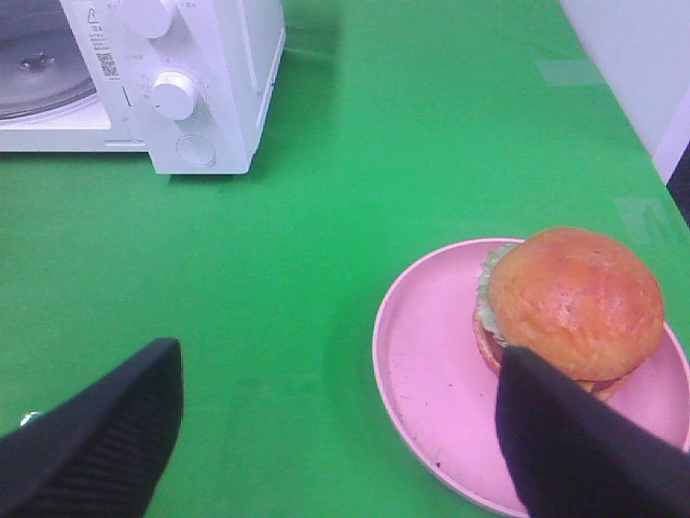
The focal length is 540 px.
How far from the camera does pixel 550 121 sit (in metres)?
0.589

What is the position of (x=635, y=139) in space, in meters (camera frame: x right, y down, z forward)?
(0.300, -0.103, 0.564)

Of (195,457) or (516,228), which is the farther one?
(516,228)

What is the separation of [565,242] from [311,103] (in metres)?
0.370

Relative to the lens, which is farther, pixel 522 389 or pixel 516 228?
pixel 516 228

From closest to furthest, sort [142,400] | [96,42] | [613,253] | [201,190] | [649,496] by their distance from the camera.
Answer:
[649,496] < [142,400] < [613,253] < [96,42] < [201,190]

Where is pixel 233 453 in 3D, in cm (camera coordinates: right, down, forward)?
(-7.5, 14.3, 36.3)

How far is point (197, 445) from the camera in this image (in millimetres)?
367

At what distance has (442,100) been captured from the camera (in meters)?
0.620

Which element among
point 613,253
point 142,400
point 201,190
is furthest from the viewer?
point 201,190

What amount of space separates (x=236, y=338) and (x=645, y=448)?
367 millimetres

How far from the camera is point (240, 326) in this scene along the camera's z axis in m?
0.428

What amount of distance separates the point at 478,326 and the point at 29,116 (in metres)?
0.457

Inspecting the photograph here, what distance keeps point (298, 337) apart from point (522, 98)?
38.9 cm

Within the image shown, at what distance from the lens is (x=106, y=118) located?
1.653 ft

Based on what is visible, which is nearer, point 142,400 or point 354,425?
point 142,400

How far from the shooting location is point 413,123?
1.945 ft

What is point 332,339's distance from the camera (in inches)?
16.41

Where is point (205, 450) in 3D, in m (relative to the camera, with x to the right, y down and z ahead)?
(-0.094, 0.142, 0.365)

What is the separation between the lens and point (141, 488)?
0.316 feet

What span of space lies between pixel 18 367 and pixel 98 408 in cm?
39.3

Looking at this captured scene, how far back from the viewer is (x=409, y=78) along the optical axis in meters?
0.651

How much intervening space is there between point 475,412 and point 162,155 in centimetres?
35.3
